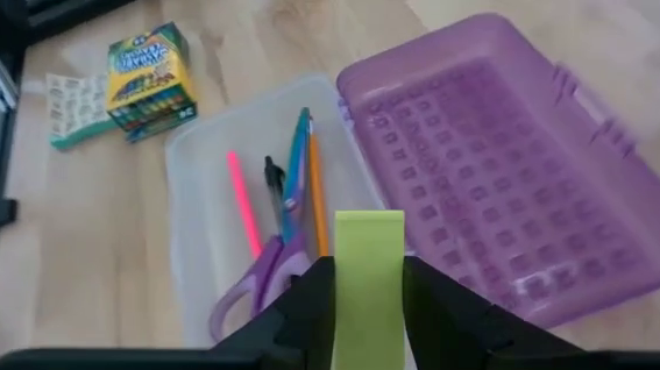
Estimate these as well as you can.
the yellow-green crayon box @ (147, 80), width
A rough figure will do. Tell me briefly.
roughly 8 cm
Depth-wise, which is further back, the yellow-green crayon box @ (147, 80) or the pink pen @ (242, 199)? Answer in a sentence.
The yellow-green crayon box is deeper.
Guess how far the pale patterned pack @ (78, 106) is from the lens. A rough figure will do. Tell me briefly.
Somewhere near 37 cm.
